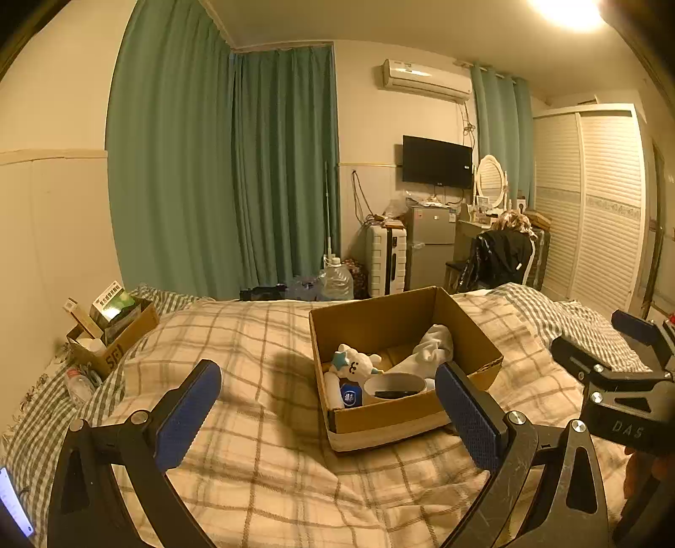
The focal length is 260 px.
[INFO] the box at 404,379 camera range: 12.8 inches
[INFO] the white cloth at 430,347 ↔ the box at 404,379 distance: 2.3 inches
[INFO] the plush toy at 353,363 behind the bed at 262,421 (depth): 3.5 inches
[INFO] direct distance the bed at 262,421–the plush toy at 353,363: 6.1 inches
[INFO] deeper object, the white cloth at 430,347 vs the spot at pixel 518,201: The spot at pixel 518,201
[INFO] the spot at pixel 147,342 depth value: 14.0 inches
